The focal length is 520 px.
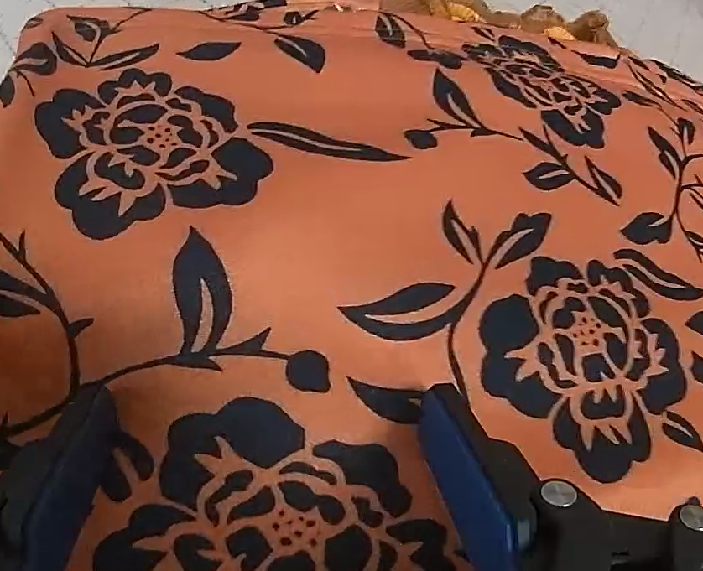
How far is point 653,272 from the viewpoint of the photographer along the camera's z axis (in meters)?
0.167

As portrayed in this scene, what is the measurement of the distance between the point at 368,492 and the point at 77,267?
0.094m

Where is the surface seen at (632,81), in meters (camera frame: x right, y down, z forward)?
(0.159, -0.107, 0.238)

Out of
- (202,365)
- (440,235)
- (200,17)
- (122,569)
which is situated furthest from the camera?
(200,17)

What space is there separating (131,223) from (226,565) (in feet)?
0.306

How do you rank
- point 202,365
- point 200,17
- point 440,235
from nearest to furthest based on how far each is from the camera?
1. point 202,365
2. point 440,235
3. point 200,17

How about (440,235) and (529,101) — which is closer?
(440,235)

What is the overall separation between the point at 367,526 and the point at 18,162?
139 mm

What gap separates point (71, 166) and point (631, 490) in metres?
0.190

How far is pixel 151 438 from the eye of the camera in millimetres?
112

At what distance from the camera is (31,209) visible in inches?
4.91

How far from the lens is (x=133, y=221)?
134mm

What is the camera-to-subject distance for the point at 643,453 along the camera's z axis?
0.128 m

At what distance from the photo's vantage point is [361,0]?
0.780 ft

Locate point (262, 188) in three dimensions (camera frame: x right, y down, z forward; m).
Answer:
(-0.026, -0.029, 0.150)

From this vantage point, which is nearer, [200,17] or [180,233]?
[180,233]

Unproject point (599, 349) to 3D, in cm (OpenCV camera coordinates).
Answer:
(7.7, 2.0, 14.5)

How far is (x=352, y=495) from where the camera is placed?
11.4 centimetres

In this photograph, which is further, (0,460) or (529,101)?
(529,101)

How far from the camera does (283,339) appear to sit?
130 millimetres

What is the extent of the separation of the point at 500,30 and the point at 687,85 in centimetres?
14.7

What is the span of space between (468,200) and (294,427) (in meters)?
0.092

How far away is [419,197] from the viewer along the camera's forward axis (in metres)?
0.161
